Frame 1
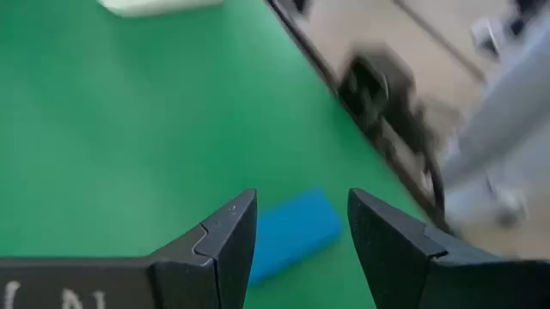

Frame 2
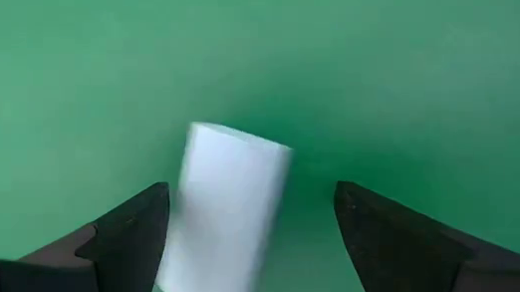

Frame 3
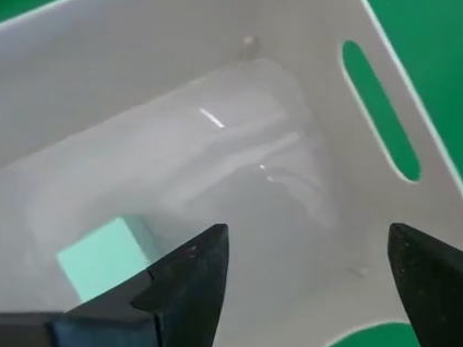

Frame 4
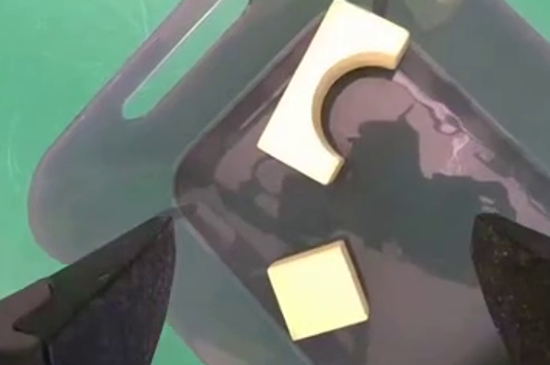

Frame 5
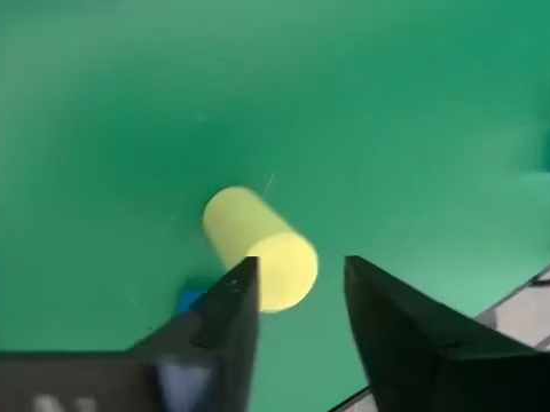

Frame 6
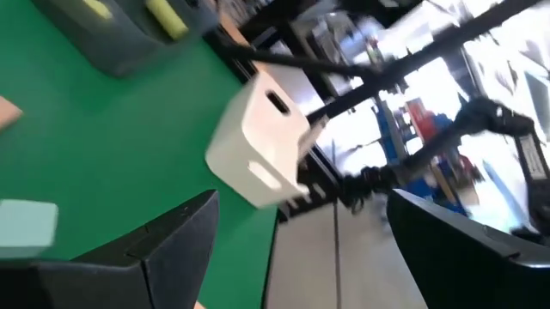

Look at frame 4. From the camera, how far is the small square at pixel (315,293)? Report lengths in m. 0.189 m
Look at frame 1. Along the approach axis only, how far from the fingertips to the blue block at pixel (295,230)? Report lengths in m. 0.033 m
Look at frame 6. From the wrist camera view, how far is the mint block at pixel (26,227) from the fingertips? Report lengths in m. 0.184 m
